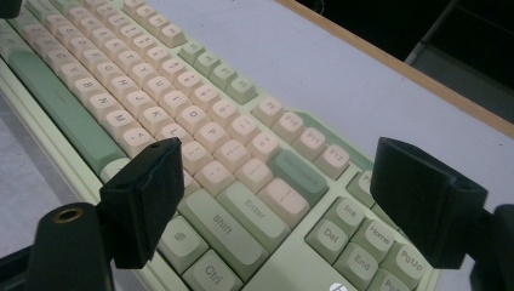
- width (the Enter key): 0.6 in
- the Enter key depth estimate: 5.5 in
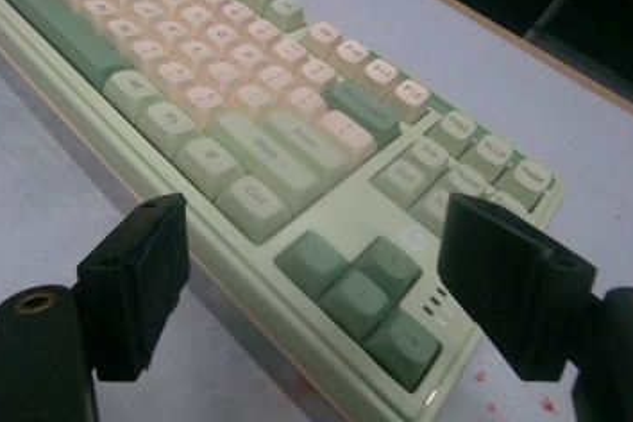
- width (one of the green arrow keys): 0.7 in
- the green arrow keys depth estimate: 4.8 in
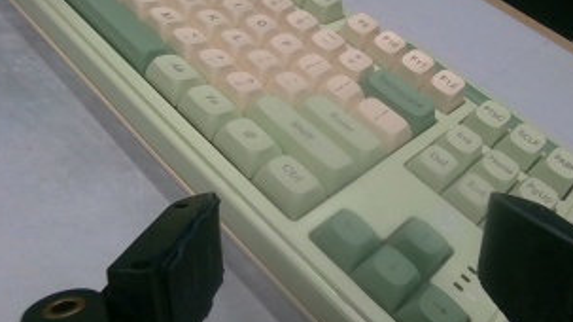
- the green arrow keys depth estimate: 5.3 in
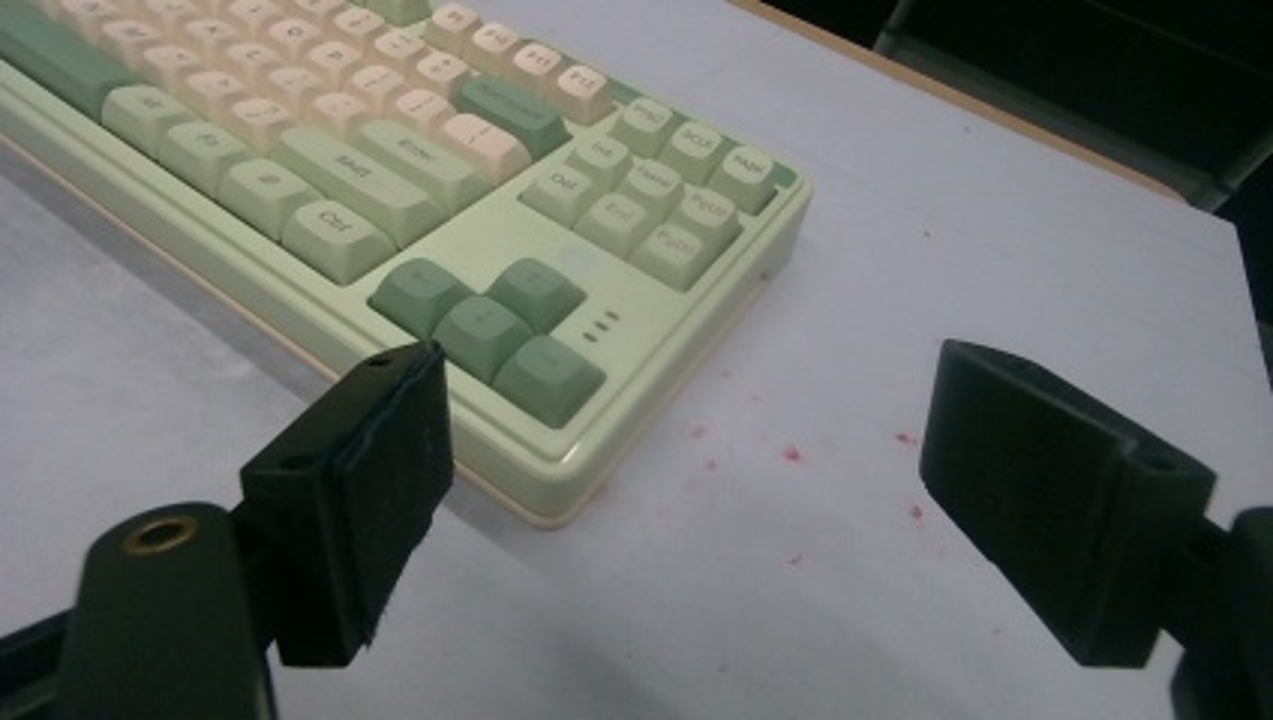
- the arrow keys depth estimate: 5.8 in
